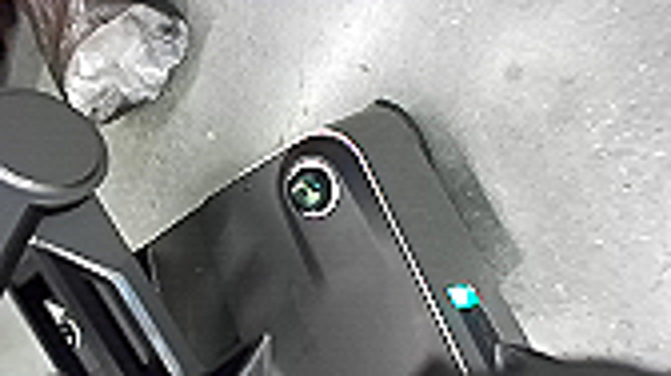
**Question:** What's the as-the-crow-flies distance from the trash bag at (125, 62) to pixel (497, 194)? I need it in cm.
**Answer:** about 69.6 centimeters

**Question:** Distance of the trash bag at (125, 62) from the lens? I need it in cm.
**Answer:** about 68.1 centimeters

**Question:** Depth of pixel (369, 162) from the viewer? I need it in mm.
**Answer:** about 321 millimeters

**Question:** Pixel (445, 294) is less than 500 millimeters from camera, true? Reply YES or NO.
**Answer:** YES

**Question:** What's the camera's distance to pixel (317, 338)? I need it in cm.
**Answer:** about 35.2 centimeters

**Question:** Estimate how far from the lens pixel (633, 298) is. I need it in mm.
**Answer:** about 469 millimeters

